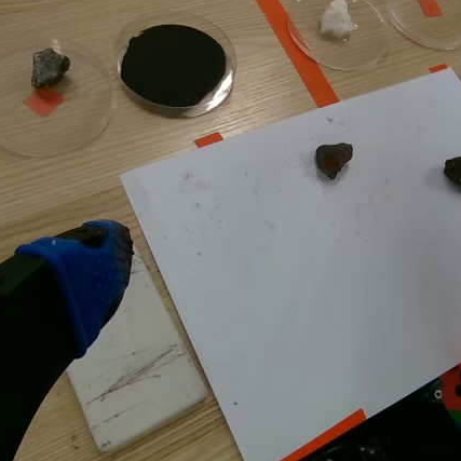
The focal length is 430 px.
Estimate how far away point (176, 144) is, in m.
0.294
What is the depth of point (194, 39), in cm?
32.2
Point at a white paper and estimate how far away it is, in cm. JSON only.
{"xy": [297, 301], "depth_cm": 27.3}
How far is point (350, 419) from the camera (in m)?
0.255
